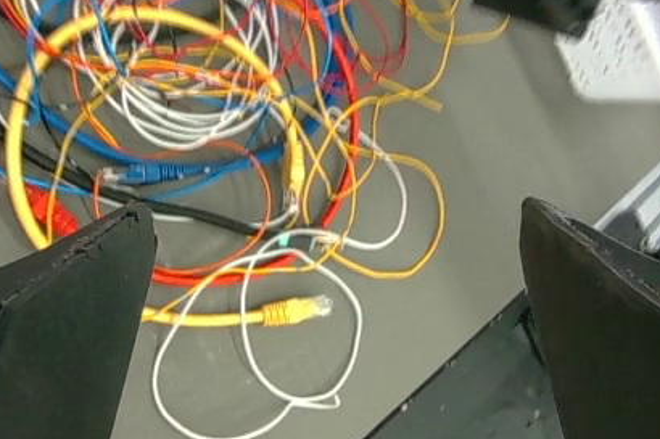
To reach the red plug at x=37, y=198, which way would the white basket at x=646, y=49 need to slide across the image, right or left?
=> left
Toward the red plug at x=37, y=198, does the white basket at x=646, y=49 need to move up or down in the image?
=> down
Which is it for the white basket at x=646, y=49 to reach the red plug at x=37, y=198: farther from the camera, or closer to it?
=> closer
